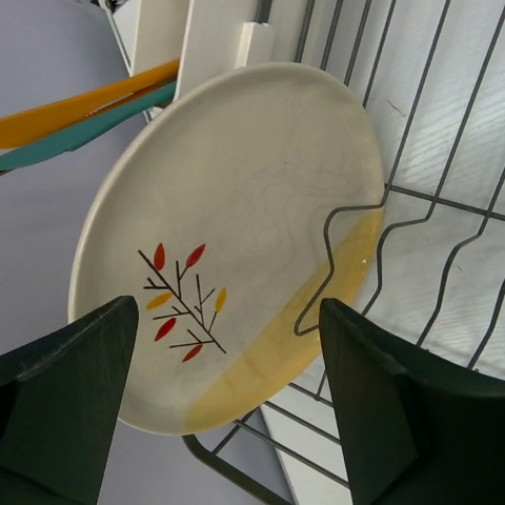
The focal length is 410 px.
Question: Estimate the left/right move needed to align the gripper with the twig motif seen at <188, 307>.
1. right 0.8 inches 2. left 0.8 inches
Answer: 2

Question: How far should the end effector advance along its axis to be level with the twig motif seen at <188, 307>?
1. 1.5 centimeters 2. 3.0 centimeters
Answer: 2

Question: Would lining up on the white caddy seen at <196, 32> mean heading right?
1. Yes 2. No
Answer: 2

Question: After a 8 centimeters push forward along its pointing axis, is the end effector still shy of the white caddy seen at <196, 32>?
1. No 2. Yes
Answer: 2

